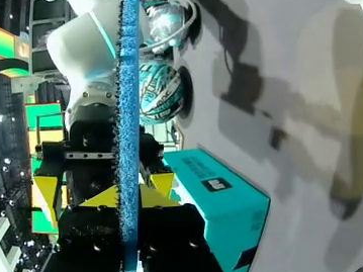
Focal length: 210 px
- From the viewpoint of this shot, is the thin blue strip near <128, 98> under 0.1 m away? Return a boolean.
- True
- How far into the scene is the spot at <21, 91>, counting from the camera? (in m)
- About 5.37 m.
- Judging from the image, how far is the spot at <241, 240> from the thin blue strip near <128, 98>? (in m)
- Just about 0.42 m.
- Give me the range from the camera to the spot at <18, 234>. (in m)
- That's 4.92 m.
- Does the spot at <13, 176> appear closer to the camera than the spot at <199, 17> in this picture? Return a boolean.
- False
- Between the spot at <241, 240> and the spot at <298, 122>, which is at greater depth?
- It's the spot at <241, 240>.
